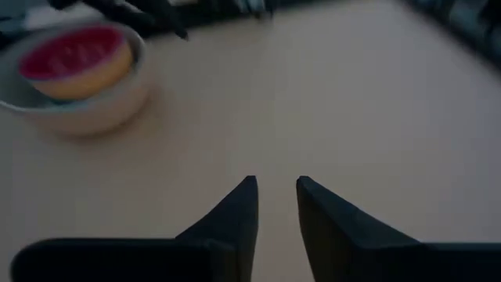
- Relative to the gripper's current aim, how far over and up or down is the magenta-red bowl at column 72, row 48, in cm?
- left: 25.9 centimetres; up: 5.5 centimetres
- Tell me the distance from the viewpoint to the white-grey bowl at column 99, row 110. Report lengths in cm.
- 28.3 centimetres
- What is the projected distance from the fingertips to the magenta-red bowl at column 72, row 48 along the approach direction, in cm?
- 27.3 centimetres
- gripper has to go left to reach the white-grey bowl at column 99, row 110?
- yes
